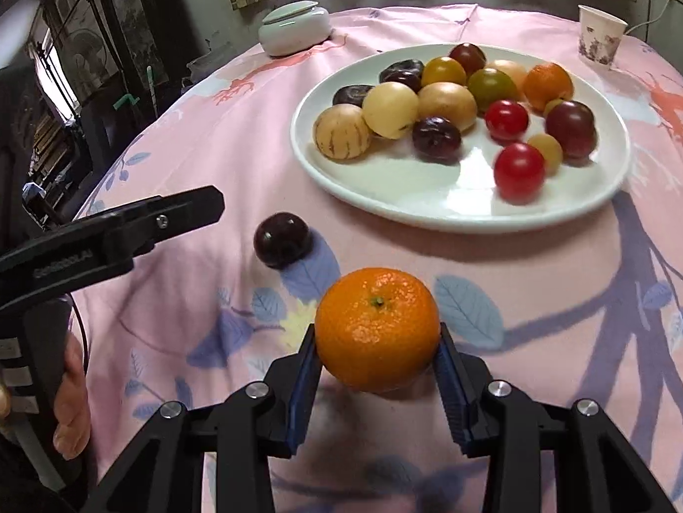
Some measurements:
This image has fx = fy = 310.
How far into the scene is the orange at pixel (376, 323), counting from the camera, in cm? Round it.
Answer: It's 9 centimeters away.
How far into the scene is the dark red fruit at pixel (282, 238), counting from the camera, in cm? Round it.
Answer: It's 16 centimeters away.
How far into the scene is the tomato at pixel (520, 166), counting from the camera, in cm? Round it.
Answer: It's 15 centimeters away.
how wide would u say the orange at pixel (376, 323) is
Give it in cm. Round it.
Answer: Something like 4 centimeters.
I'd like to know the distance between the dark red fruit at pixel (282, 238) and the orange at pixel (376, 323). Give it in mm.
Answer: Roughly 91 millimeters.
